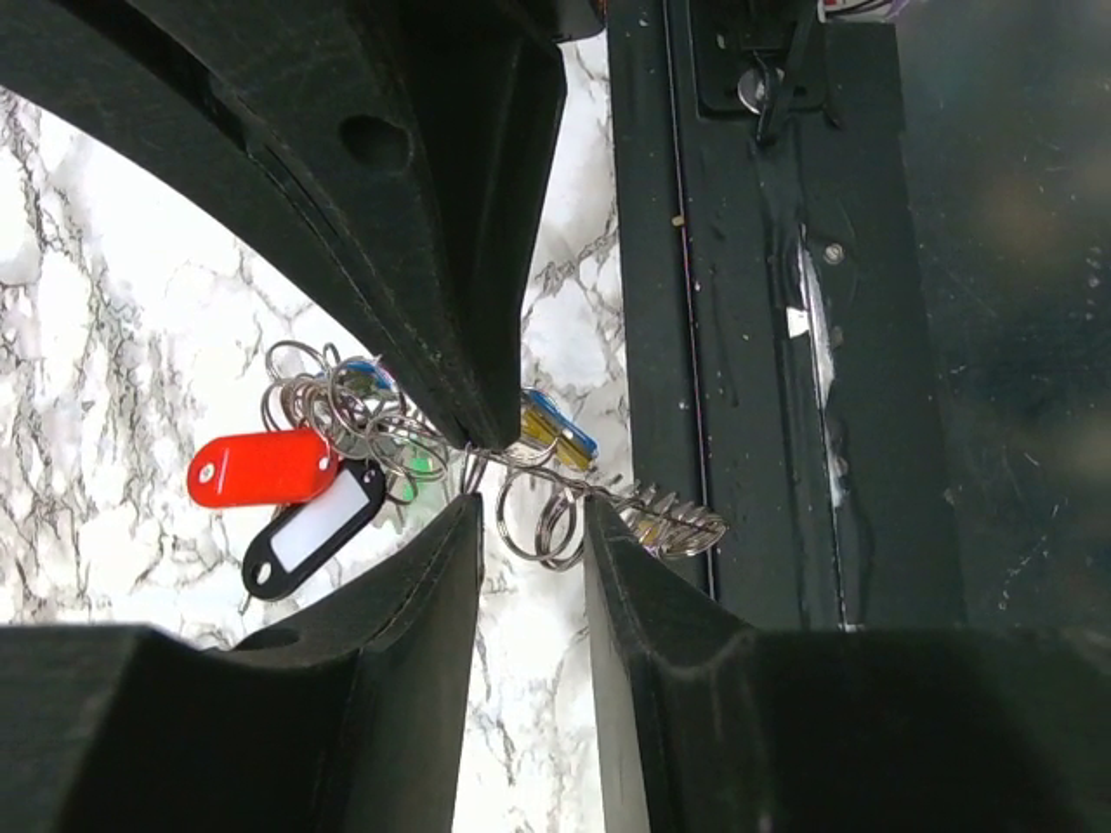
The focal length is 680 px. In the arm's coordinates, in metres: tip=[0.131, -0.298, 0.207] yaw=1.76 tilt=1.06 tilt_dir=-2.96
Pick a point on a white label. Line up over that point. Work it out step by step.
White label: pixel (318, 521)
Spot straight below the gripper: (545, 535)
Gap right in the picture ≈ -0.059 m
Gap up in the picture ≈ -0.001 m
Picture right, in the arm's axes = (cos(yaw), sin(yaw)) = (cos(1.76), sin(1.76)) = (-0.188, 0.982)
Picture up, in the arm's axes = (-sin(yaw), cos(yaw)) = (-0.982, -0.188)
Move = gap right · picture right + gap up · picture up = -0.059 · (-0.188, 0.982) + (-0.001) · (-0.982, -0.188) = (0.012, -0.058) m
Target = tip + move = (0.131, -0.298) + (0.012, -0.058) = (0.143, -0.356) m
Distance to move = √(0.012² + (-0.058)²) = 0.059 m
Lined up to begin with (within 0.02 m)? 0.059 ≥ 0.02, so no
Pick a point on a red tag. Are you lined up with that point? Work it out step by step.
Red tag: pixel (271, 467)
Spot straight below the gripper: (545, 535)
Gap right in the picture ≈ -0.074 m
Gap up in the picture ≈ 0.014 m
Picture right, in the arm's axes = (cos(yaw), sin(yaw)) = (cos(1.76), sin(1.76)) = (-0.188, 0.982)
Picture up, in the arm's axes = (-sin(yaw), cos(yaw)) = (-0.982, -0.188)
Move = gap right · picture right + gap up · picture up = -0.074 · (-0.188, 0.982) + 0.014 · (-0.982, -0.188) = (0.000, -0.075) m
Target = tip + move = (0.131, -0.298) + (0.000, -0.075) = (0.131, -0.373) m
Distance to move = √(0.000² + (-0.075)²) = 0.075 m
Lined up (within 0.02 m)? 0.075 ≥ 0.02, so no
